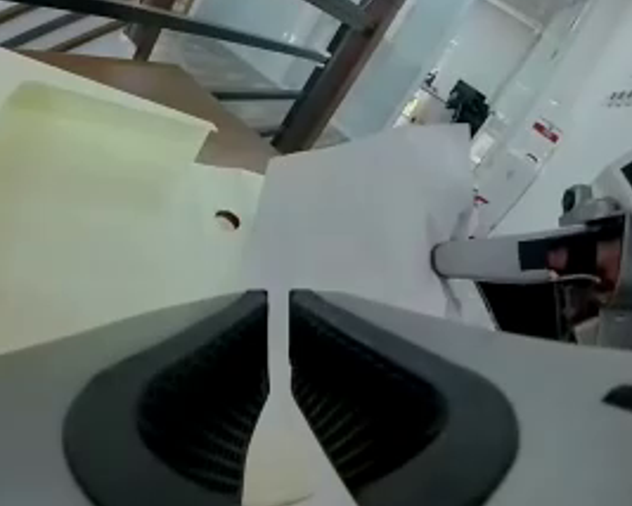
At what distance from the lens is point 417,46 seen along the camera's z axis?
2.927m

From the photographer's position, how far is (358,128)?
342.6 centimetres

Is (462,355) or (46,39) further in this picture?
(46,39)

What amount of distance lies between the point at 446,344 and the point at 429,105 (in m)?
4.422

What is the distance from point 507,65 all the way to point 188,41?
3.439 metres

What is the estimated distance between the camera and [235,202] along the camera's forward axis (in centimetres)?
36.8

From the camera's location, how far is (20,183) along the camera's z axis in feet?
0.719

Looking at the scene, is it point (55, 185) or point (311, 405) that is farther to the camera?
point (55, 185)

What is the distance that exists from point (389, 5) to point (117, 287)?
155.7cm

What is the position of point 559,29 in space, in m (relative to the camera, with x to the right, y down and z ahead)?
(2.393, -1.880, 2.600)

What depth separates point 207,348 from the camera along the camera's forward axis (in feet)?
0.276

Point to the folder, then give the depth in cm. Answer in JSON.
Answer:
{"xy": [22, 235], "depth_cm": 20.4}

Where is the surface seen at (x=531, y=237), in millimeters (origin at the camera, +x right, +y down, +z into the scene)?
(140, -3, 225)

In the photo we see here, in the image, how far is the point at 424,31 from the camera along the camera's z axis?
285.3 cm

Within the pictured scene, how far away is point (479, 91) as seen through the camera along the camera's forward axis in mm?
3617

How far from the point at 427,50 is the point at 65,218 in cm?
348.7

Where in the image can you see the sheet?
[363,211]

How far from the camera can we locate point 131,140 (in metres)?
0.306

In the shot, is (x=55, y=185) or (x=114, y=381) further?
(x=55, y=185)
